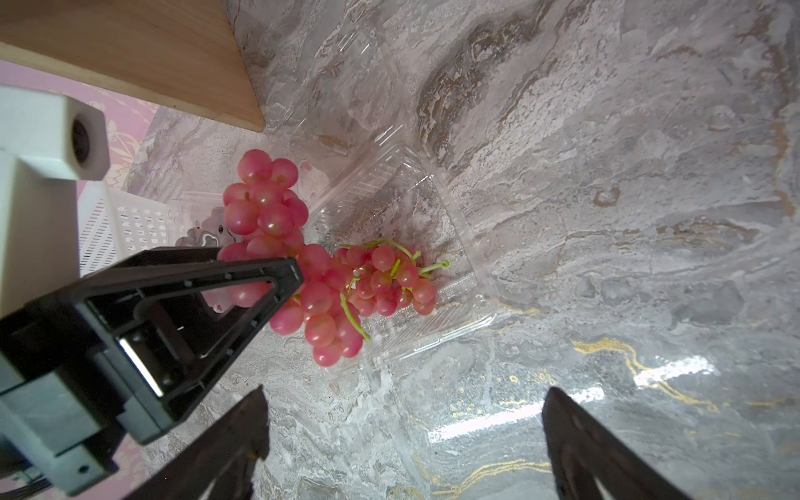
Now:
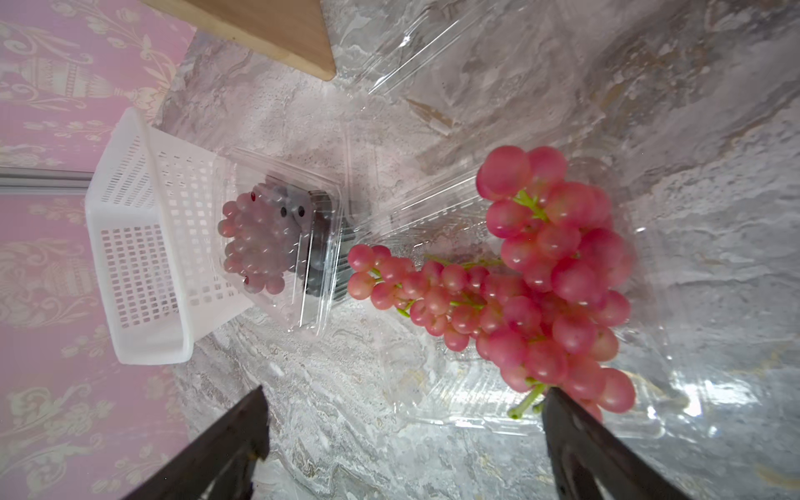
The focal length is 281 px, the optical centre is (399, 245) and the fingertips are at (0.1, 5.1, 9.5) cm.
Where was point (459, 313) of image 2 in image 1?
[360, 279]
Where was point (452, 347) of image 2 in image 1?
[363, 313]
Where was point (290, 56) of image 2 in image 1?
[222, 115]
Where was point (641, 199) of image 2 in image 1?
[466, 171]
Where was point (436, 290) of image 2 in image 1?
[346, 271]
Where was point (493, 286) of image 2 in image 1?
[380, 255]
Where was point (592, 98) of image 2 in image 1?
[426, 112]
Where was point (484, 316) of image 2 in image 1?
[372, 280]
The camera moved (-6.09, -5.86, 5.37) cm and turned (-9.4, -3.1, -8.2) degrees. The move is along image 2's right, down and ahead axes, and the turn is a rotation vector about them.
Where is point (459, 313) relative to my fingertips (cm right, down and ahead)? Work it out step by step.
In image 1: (360, 279)
Lens distortion: small
With the camera's turn undone = (360, 279) rotated by (9.4, 3.1, 8.2) degrees = (374, 228)
Parallax in x = 374 - 459 = -85 px
Pixels from centre = 374 - 399 = -25 px
Depth = (focal length × move right - pixels from centre × move ahead) / parallax = (281 × (-6.09) - (-25) × 5.37) / (-85) = (-1711.29 - (-134.25)) / (-85) = -1577.04 / (-85) = 18.6 cm
Right of the camera ≈ 4.0 cm
Down from the camera ≈ 4.2 cm
Offset = (right, down, depth) - fingertips = (4.0, 4.2, 18.6) - (0.1, 5.1, 9.5) = (3.9, -0.9, 9.1) cm
Between the fingers? no
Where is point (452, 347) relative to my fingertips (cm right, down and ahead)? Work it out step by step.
In image 1: (363, 313)
Lens distortion: small
With the camera's turn undone = (363, 313) rotated by (9.4, 3.1, 8.2) degrees = (373, 261)
Parallax in y = 261 - 347 = -86 px
Pixels from centre = 261 - 245 = 16 px
Depth = (focal length × move down - pixels from centre × move ahead) / parallax = (281 × (-5.86) - 16 × 5.37) / (-86) = (-1646.66 - 85.92) / (-86) = -1732.58 / (-86) = 20.1 cm
Right of the camera ≈ 3.8 cm
Down from the camera ≈ 6.8 cm
Offset = (right, down, depth) - fingertips = (3.8, 6.8, 20.1) - (0.1, 5.1, 9.5) = (3.7, 1.7, 10.6) cm
Between the fingers? no
